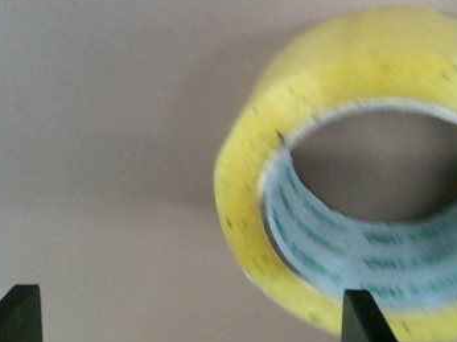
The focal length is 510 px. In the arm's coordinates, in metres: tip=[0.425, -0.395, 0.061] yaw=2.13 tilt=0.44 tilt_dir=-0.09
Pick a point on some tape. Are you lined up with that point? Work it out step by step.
Tape: pixel (453, 276)
Spot straight below the gripper: (242, 202)
Error right in the picture ≈ 0.080 m
Error up in the picture ≈ 0.008 m (measured parallel to the ground, though from here the point appears below the landing spot)
Picture right, in the arm's axes = (cos(yaw), sin(yaw)) = (cos(2.13), sin(2.13)) = (-0.531, 0.848)
Picture up, in the arm's axes = (-sin(yaw), cos(yaw)) = (-0.848, -0.531)
Move = error right × picture right + error up × picture up = 0.080 × (-0.531, 0.848) + 0.008 × (-0.848, -0.531) = (-0.049, 0.064) m
Goal = tip + move = (0.425, -0.395) + (-0.049, 0.064) = (0.376, -0.331) m
Distance to move = √((-0.049)² + 0.064²) = 0.081 m
Lined up (within 0.02 m)? 0.081 ≥ 0.02, so no
